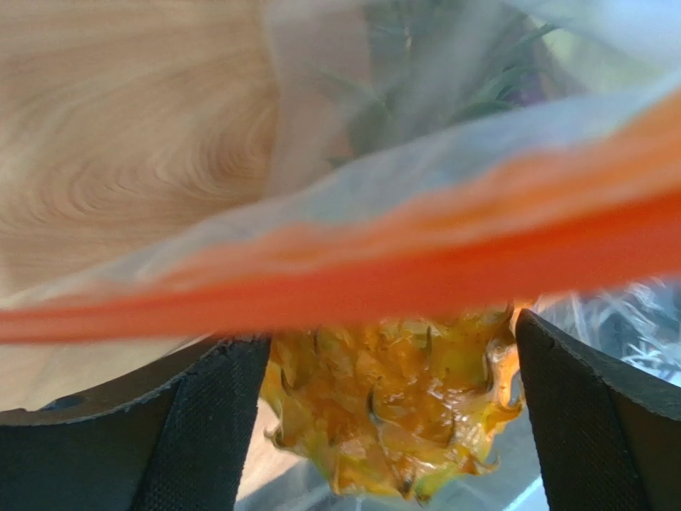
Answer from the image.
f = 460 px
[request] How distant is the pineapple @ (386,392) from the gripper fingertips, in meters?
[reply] roughly 0.030 meters
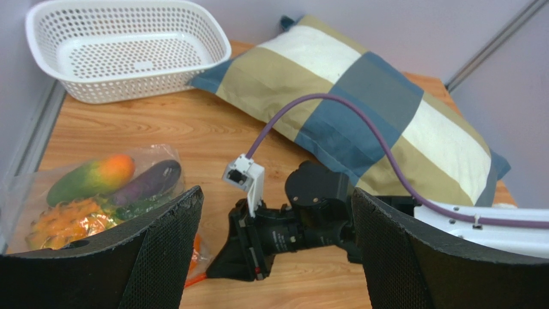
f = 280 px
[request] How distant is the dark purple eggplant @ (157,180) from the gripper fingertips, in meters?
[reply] roughly 0.358 meters
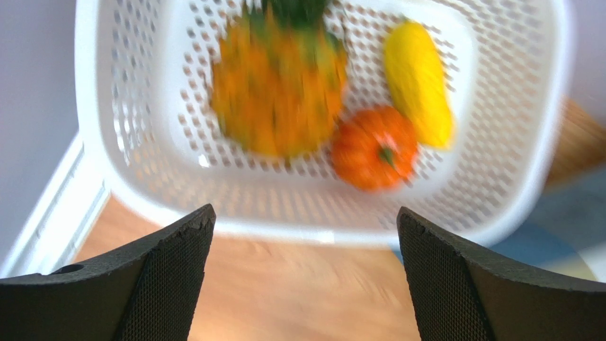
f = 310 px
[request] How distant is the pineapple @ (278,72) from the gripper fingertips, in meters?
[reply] roughly 0.098 meters
